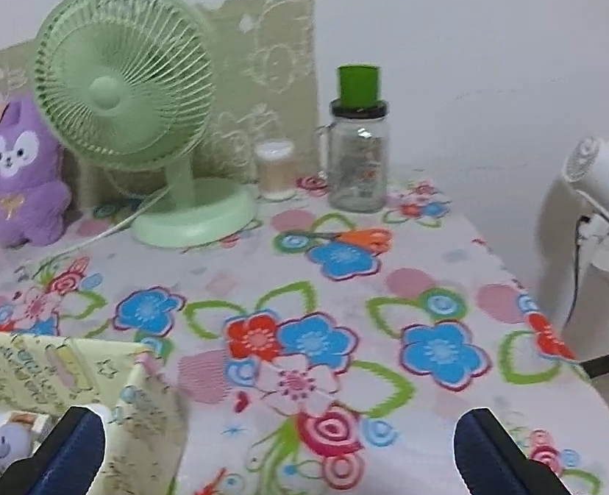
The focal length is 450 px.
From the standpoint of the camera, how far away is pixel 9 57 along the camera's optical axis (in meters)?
0.534

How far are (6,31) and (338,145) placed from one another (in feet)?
1.715

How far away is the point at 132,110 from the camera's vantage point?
1.357ft

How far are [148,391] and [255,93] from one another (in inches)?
19.80

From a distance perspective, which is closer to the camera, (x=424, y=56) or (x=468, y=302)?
(x=468, y=302)

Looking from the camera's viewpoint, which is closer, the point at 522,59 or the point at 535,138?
the point at 522,59

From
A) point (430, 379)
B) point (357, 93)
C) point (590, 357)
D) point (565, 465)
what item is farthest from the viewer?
point (590, 357)

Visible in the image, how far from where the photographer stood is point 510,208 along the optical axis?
801mm

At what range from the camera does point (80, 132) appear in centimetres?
43.4

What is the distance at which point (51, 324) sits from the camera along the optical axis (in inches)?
16.73

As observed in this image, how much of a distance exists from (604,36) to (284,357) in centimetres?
79.3

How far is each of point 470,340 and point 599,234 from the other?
0.458 m

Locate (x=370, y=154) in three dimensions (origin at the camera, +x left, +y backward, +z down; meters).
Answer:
(-0.083, -0.557, -0.116)

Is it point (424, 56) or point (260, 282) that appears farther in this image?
point (424, 56)

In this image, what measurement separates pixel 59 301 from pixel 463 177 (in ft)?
2.148

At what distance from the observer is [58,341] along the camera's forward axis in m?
0.263

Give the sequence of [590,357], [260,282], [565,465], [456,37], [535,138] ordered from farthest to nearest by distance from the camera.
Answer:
1. [590,357]
2. [535,138]
3. [456,37]
4. [260,282]
5. [565,465]

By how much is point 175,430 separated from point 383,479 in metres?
0.147

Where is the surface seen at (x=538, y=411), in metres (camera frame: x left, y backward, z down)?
(-0.189, -0.310, 0.126)

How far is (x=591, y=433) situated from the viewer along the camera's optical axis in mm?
284

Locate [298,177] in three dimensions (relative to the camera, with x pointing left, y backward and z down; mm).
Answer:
(8, -703, -109)

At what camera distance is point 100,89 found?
1.295ft

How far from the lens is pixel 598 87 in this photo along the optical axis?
2.250 ft
